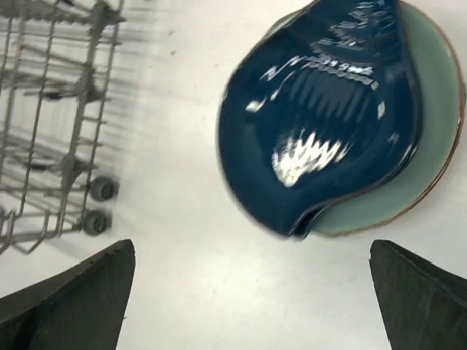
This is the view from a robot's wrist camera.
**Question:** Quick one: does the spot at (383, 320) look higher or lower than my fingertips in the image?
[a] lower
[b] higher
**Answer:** a

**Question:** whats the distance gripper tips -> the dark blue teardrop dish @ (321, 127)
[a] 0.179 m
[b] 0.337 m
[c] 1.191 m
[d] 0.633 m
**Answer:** a

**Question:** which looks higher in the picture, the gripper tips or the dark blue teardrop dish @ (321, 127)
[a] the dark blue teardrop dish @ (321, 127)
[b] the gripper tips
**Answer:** a

